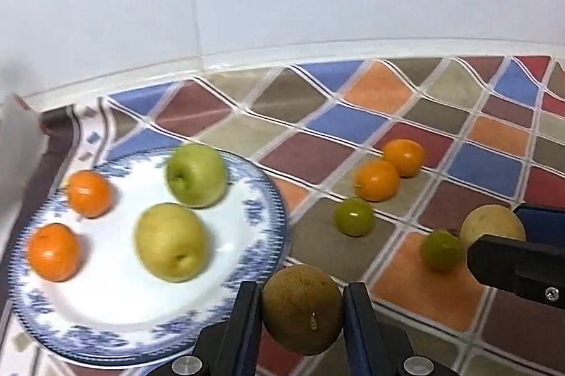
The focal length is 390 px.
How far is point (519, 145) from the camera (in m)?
0.375
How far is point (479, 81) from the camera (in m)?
0.469
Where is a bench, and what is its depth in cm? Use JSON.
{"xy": [547, 170], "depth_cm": 33.7}
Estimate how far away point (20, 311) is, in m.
0.202
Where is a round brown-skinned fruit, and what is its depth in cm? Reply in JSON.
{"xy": [302, 317], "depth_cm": 11.1}
